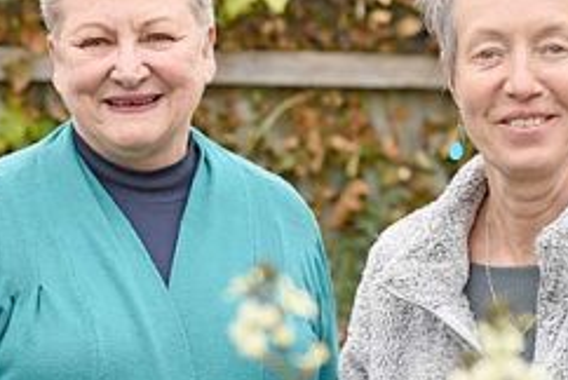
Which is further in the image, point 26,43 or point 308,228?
point 26,43

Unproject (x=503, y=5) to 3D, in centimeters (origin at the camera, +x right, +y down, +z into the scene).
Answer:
(32, -27, 261)

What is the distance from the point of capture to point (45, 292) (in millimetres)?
2667

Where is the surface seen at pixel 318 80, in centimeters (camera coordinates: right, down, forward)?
(12, -39, 623)

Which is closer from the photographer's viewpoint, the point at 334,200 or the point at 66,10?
the point at 66,10

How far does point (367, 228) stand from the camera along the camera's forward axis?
6.30 m

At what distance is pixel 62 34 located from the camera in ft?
9.17

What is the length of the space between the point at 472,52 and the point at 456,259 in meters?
0.32

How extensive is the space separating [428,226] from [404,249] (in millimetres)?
57

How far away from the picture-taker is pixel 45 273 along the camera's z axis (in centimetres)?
268

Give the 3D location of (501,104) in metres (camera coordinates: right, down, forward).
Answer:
(0.32, -0.13, 2.61)

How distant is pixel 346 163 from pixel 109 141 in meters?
3.55

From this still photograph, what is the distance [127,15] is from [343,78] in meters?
3.54

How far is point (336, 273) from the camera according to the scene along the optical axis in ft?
20.6

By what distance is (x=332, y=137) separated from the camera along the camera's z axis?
6.25 m

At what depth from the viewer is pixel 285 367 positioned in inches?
42.2

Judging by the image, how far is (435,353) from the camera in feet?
8.70

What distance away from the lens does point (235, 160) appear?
9.96 ft

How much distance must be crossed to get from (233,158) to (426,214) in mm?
391

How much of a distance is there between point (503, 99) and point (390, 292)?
1.13 feet

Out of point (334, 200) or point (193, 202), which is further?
point (334, 200)
